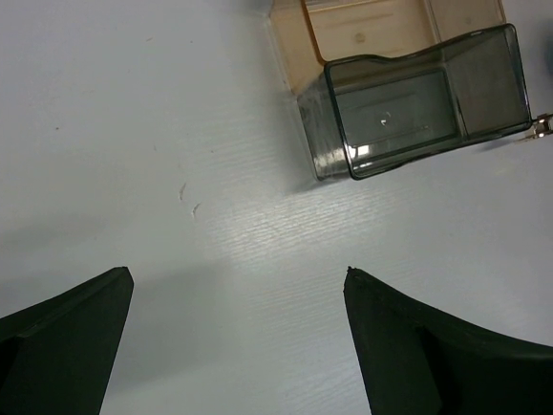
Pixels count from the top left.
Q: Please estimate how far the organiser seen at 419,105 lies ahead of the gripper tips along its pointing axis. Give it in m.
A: That'd be 0.216 metres.
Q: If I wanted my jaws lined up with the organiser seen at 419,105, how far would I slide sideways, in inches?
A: Just about 6.3 inches to the right.
